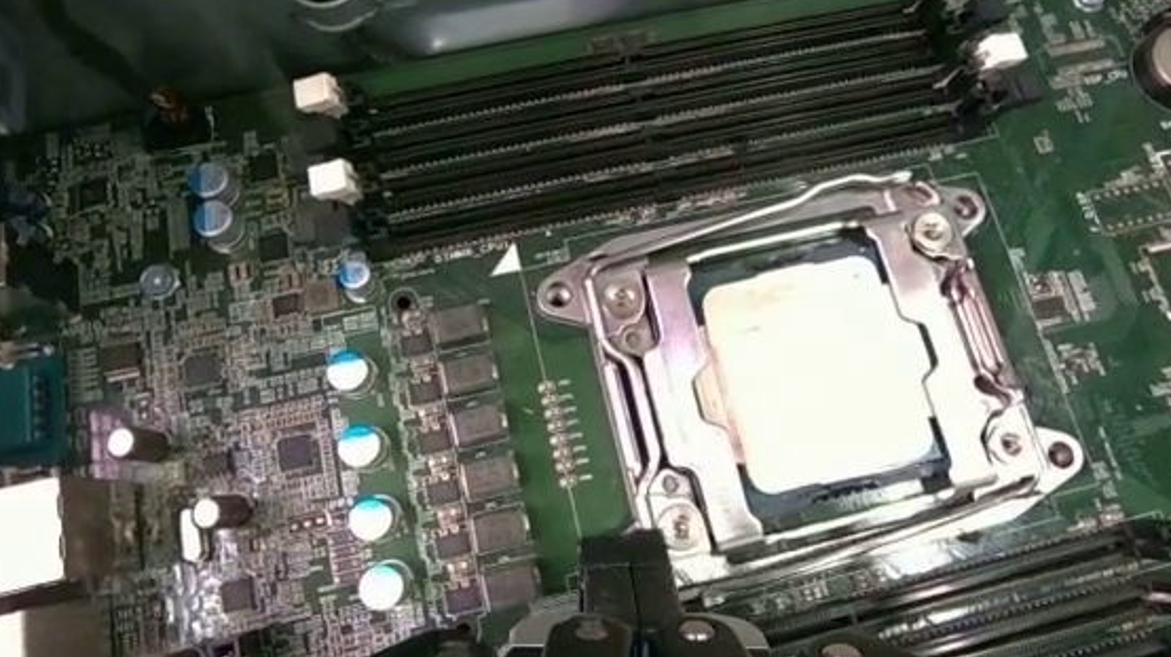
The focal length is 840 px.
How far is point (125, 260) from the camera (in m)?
0.178
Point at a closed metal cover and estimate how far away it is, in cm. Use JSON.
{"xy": [673, 322], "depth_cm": 17.2}
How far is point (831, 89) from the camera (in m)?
0.195
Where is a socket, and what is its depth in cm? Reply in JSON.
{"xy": [666, 451], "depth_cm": 16.6}
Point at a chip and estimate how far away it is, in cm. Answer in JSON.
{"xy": [825, 360], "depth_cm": 17.0}
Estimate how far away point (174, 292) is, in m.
0.177
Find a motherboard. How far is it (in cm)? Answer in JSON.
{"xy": [220, 370], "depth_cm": 17.2}
